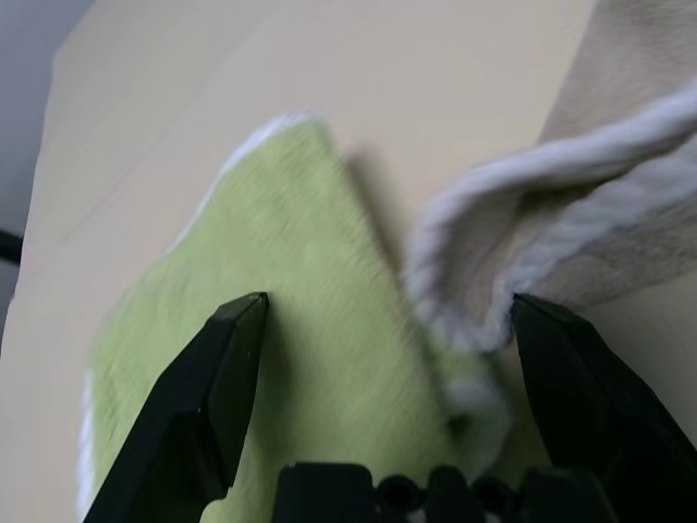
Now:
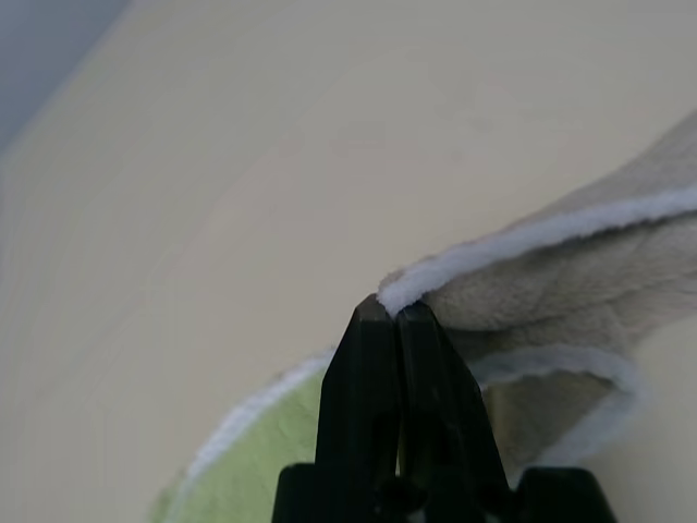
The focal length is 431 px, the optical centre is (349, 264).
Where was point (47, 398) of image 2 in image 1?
[63, 262]
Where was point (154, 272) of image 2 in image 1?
[166, 135]
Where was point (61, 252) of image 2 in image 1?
[93, 131]
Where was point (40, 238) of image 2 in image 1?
[79, 122]
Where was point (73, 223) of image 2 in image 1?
[106, 104]
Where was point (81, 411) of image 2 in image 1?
[87, 271]
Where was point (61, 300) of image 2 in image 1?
[87, 174]
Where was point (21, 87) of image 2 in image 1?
out of view
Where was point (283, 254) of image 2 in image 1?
[291, 94]
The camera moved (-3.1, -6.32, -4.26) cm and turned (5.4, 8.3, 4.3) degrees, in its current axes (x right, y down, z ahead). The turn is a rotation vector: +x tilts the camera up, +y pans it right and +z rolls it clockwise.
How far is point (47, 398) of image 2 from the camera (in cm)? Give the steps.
In image 1: (63, 262)
Lens distortion: small
Without the rotation = (63, 262) rotated by (-5.4, -8.3, -4.3) degrees = (-37, 332)
Parallax in x = -37 - 47 = -84 px
Pixels from centre = -37 - 349 = -386 px
Depth = (focal length * move right - pixels from centre * move ahead) / parallax = (431 * (-3.1) - (-386) * (-4.26)) / (-84) = (-1336.1 - 1644.36) / (-84) = -2980.46 / (-84) = 35.5 cm
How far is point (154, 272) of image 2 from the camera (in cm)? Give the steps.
In image 1: (166, 135)
Lens distortion: small
Without the rotation = (166, 135) rotated by (-5.4, -8.3, -4.3) degrees = (84, 187)
Parallax in y = 187 - 272 = -85 px
Pixels from centre = 187 - 264 = -77 px
Depth = (focal length * move down - pixels from centre * move ahead) / parallax = (431 * (-6.32) - (-77) * (-4.26)) / (-85) = (-2723.92 - 328.02) / (-85) = -3051.94 / (-85) = 35.9 cm
